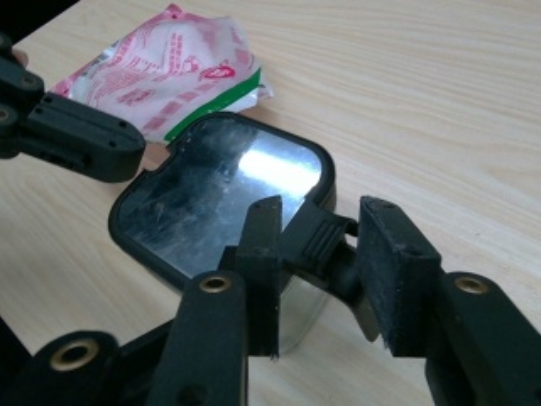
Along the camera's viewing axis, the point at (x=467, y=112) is 24.6 centimeters out.
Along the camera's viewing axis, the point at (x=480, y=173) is 21.9 centimeters out.
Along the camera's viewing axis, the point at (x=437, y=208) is 21.3 centimeters out.
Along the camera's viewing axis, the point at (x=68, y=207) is 27.6 centimeters out.
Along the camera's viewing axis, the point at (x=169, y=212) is 13.8 centimeters out.
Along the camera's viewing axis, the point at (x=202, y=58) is 26.1 centimeters out.
